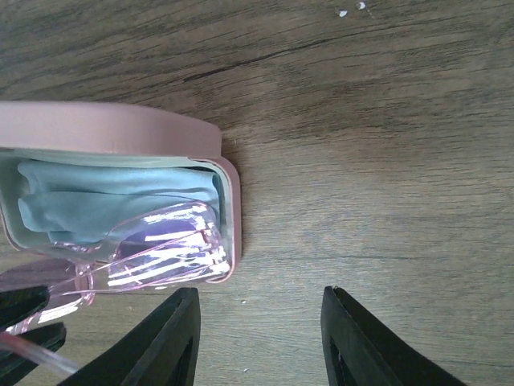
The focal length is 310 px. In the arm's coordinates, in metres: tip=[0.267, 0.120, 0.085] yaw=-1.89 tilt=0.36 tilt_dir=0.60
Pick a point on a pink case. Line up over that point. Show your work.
Pink case: pixel (58, 129)
Going straight down, the gripper lands at: (301, 228)
Offset right in the image: about -0.058 m
Offset up in the image: about 0.052 m
Image right, in the arm's axes = (cos(yaw), sin(yaw)) = (cos(-1.89), sin(-1.89)) = (-0.314, -0.949)
Image up, in the arm's axes = (-sin(yaw), cos(yaw)) = (0.949, -0.314)
Move = offset right * image right + offset up * image up = -0.058 * (-0.314, -0.949) + 0.052 * (0.949, -0.314) = (0.068, 0.039) m
Goal = tip + move = (0.267, 0.120) + (0.068, 0.039) = (0.335, 0.159) m
Length of the move = sqrt(0.068^2 + 0.039^2) = 0.078 m
Lined up before the move (within 0.02 m)? 0.078 >= 0.02, so no
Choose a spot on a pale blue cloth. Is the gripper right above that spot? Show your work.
Pale blue cloth: pixel (74, 204)
Going straight down, the gripper lands at: (301, 228)
Offset right in the image: about -0.136 m
Offset up in the image: about 0.006 m
Image right, in the arm's axes = (cos(yaw), sin(yaw)) = (cos(-1.89), sin(-1.89)) = (-0.314, -0.949)
Image up, in the arm's axes = (-sin(yaw), cos(yaw)) = (0.949, -0.314)
Move = offset right * image right + offset up * image up = -0.136 * (-0.314, -0.949) + 0.006 * (0.949, -0.314) = (0.048, 0.127) m
Goal = tip + move = (0.267, 0.120) + (0.048, 0.127) = (0.315, 0.247) m
Length of the move = sqrt(0.048^2 + 0.127^2) = 0.136 m
Lined up (within 0.02 m)? 0.136 >= 0.02, so no
